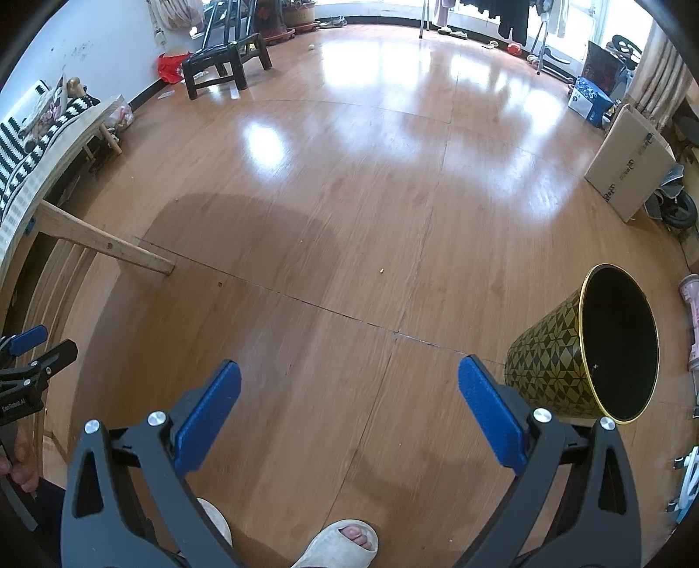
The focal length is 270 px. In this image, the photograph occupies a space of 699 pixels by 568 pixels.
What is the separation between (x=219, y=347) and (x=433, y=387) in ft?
1.45

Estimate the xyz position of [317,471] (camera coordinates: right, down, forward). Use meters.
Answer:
(-0.059, 0.332, 0.413)

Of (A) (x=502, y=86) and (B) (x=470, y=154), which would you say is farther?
(A) (x=502, y=86)

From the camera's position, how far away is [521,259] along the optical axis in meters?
0.55

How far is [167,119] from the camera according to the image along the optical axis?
1047 mm

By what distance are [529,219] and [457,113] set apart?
0.54m

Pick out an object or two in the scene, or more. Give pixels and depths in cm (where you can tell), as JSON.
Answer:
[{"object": "gold-and-black patterned trash bin", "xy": [581, 349]}, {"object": "dark stool", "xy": [223, 60]}, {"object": "pale crumb", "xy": [382, 271], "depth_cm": 57.2}, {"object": "cardboard box", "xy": [629, 161]}]

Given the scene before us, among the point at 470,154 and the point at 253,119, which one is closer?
the point at 470,154

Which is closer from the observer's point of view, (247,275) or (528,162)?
(247,275)

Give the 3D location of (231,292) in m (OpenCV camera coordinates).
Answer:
(-0.266, 0.008, 0.570)

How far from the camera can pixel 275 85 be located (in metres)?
1.03

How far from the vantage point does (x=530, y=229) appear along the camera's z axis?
0.59 m

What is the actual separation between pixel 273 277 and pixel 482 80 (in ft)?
4.92

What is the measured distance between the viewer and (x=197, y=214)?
680 millimetres

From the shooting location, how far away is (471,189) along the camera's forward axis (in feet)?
2.14

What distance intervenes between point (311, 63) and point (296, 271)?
1372 millimetres

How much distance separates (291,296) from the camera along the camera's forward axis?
0.56 metres

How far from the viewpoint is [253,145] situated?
0.79 meters
